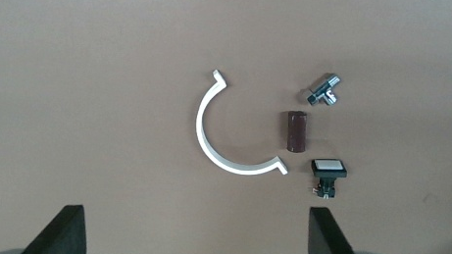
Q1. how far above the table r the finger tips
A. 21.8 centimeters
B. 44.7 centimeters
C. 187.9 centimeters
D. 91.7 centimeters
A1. B.

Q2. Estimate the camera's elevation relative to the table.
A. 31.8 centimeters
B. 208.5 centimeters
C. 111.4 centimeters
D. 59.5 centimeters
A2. D.

